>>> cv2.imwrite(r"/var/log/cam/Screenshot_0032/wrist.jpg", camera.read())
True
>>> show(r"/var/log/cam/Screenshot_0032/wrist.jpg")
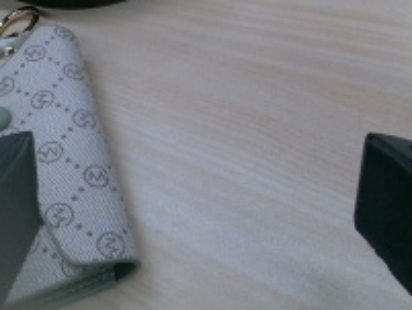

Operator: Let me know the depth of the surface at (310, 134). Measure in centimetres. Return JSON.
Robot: {"answer_cm": 16.5}
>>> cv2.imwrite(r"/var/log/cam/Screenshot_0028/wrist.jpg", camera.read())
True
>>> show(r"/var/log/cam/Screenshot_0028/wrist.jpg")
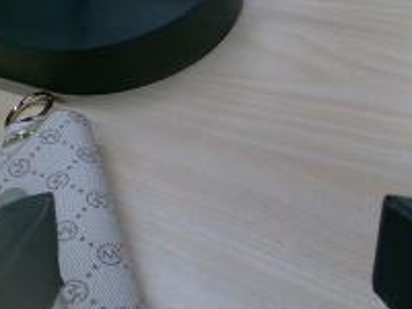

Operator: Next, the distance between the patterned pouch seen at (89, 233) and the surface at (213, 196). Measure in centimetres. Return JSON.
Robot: {"answer_cm": 5.5}
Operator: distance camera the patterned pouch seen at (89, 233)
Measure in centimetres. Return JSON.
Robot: {"answer_cm": 14.9}
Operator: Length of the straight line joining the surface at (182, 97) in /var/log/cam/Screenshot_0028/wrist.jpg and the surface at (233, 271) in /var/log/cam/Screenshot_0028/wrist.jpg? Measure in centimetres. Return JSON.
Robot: {"answer_cm": 9.5}
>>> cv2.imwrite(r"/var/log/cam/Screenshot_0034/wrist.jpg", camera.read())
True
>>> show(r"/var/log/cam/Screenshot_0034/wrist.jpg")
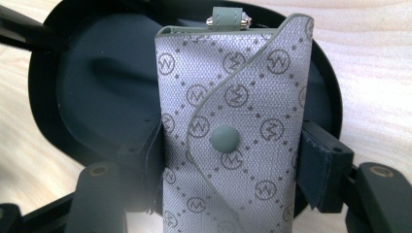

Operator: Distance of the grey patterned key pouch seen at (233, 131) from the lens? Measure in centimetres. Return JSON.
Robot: {"answer_cm": 7.7}
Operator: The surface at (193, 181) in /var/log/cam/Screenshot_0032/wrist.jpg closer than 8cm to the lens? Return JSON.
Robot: {"answer": false}
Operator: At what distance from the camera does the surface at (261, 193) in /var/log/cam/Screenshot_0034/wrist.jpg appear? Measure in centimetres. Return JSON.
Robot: {"answer_cm": 8.2}
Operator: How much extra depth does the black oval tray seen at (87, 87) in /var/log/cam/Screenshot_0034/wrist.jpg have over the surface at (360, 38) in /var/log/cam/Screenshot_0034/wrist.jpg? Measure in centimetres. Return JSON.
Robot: {"answer_cm": 10.0}
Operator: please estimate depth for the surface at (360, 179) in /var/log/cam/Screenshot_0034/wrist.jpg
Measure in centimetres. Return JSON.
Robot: {"answer_cm": 6.3}
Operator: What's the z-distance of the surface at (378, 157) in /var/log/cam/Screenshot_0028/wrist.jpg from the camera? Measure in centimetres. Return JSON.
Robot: {"answer_cm": 18.5}
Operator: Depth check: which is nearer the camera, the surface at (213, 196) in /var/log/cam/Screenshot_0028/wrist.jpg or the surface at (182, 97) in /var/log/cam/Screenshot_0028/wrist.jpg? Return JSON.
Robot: {"answer": "surface at (213, 196) in /var/log/cam/Screenshot_0028/wrist.jpg"}
